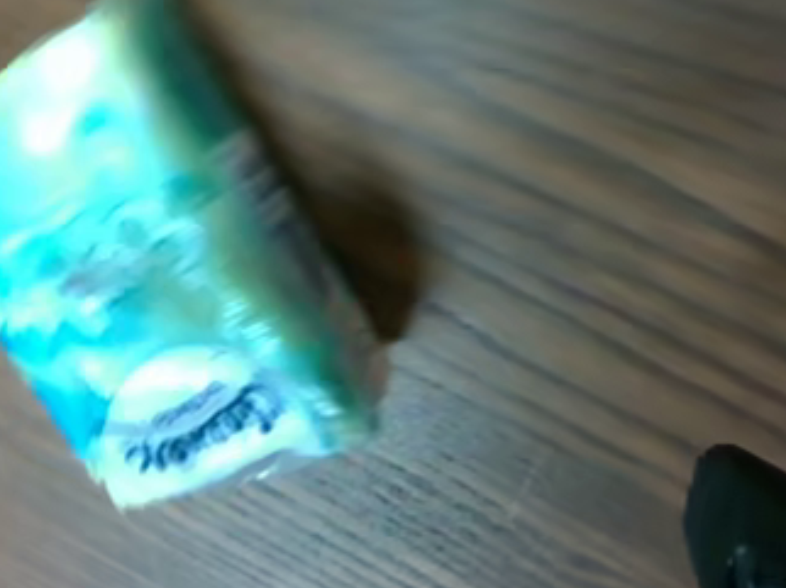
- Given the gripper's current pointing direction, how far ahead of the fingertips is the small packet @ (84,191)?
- 2.8 centimetres
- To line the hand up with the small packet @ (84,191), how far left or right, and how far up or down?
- left by 3.2 centimetres; up by 2.6 centimetres
